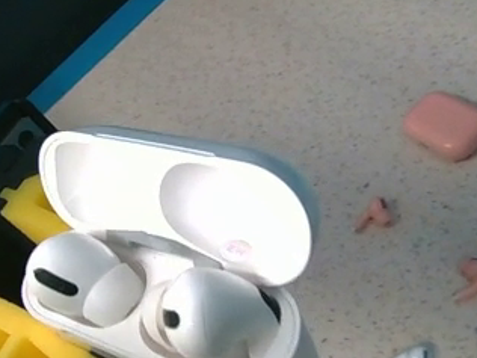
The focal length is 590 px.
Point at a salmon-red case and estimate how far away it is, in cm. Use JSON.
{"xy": [446, 124], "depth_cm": 43.0}
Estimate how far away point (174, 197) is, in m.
0.103
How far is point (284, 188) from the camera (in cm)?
8.9
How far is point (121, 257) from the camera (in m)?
0.113
